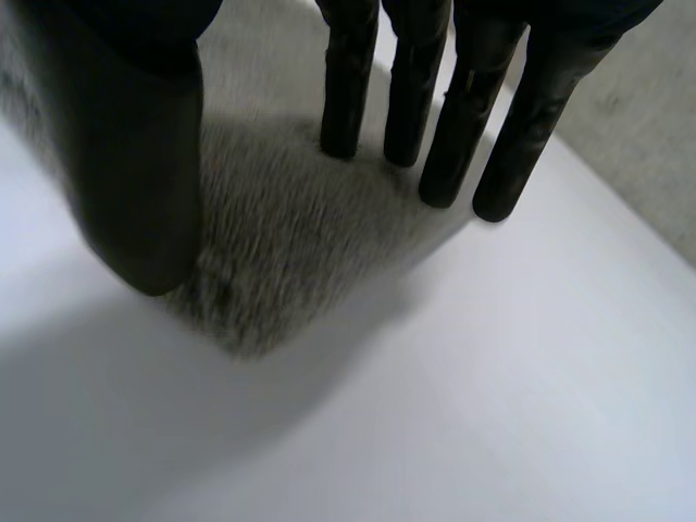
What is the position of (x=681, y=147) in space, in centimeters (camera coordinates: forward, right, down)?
(52.8, 42.0, -13.7)

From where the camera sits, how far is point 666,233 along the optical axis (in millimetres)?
563

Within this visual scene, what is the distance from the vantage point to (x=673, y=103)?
520 mm

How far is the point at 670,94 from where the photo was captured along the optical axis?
519 mm

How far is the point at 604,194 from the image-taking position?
54.5cm

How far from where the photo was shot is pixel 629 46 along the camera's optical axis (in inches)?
20.82

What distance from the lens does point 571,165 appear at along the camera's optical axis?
54.3cm

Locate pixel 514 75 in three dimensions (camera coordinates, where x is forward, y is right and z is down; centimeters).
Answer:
(61.1, 24.5, -26.1)

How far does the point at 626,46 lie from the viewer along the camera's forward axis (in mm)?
530

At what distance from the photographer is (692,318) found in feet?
1.325

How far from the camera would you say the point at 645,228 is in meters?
0.539

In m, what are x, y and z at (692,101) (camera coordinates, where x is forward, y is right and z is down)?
(0.509, 0.417, -0.187)
